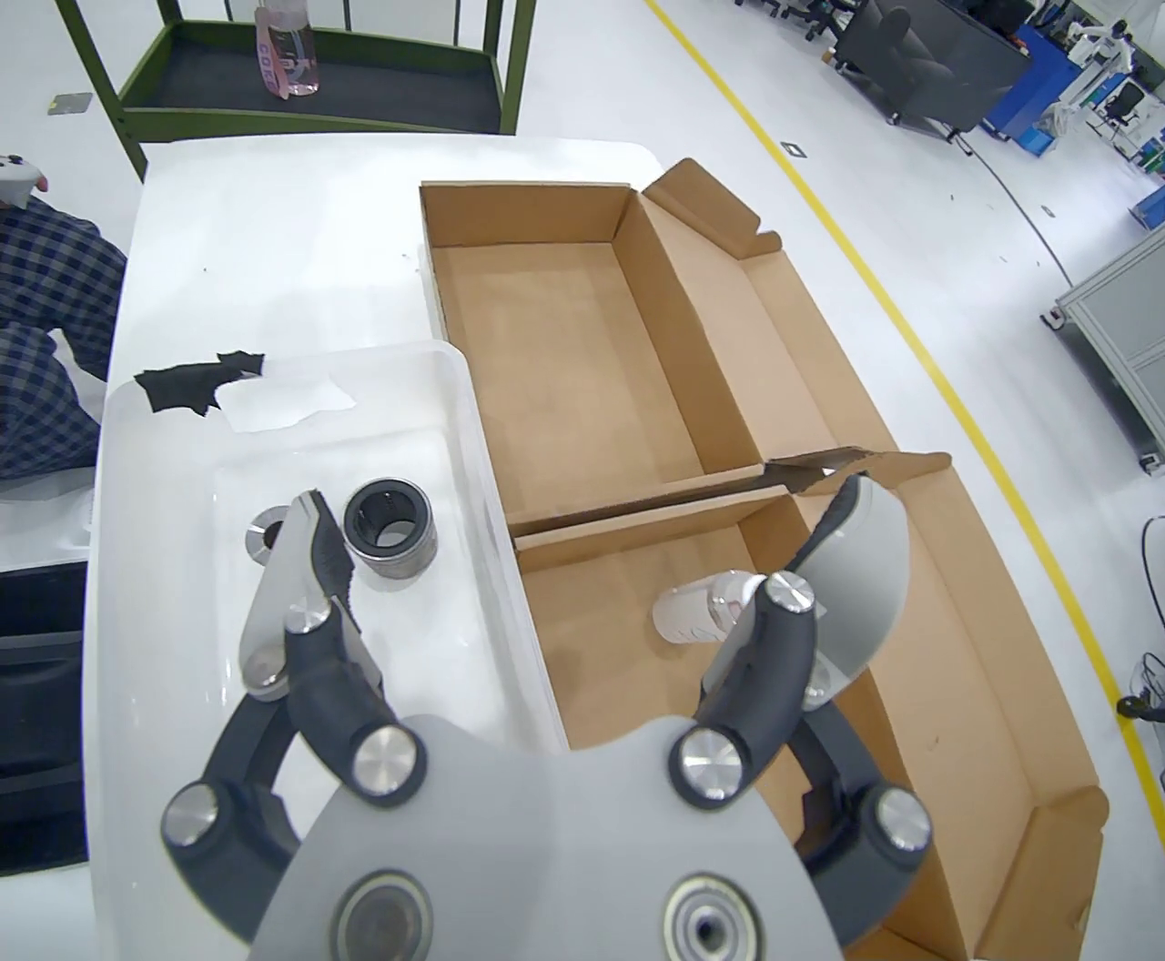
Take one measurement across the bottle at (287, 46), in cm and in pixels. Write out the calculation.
Physical size: about 10.0 cm
Endpoints: (257, 51), (313, 43)
Size in pixels = sqrt((313 - 257)^2 + (51 - 43)^2) = 57 px
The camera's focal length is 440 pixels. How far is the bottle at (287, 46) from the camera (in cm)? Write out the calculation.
Distance from the camera = focal length * physical size / size in pixels = 440 * 10.0 / 57 = 77.2 cm
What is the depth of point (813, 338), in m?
0.51
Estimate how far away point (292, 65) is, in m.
0.75
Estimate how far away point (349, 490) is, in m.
0.32
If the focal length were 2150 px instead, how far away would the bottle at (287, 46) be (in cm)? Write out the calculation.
Distance from the camera = focal length * physical size / size in pixels = 2150 * 10.0 / 57 = 377.2 cm
